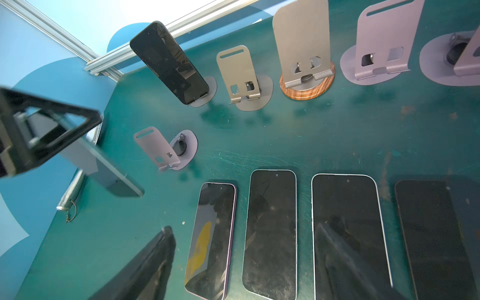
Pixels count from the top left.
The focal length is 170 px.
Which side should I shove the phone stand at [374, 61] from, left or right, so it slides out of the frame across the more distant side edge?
right

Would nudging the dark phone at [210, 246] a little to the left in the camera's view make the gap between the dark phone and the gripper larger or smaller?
larger

